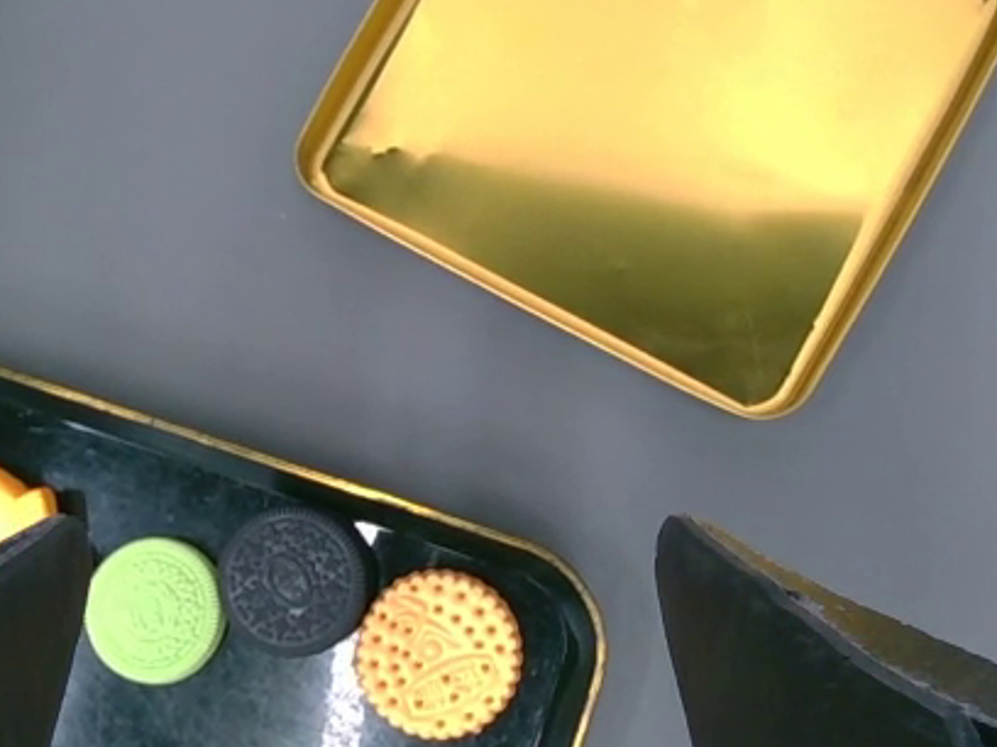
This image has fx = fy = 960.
Prompt: Does nudging the round orange cookie at (438,655) on its right side, as the camera sees it, move it closer or farther, relative to the green disc at (152,618)?
Response: Closer

Prompt: Seen by the camera, which item is not farther left, the round orange cookie at (438,655) or the green disc at (152,618)?
Response: The round orange cookie

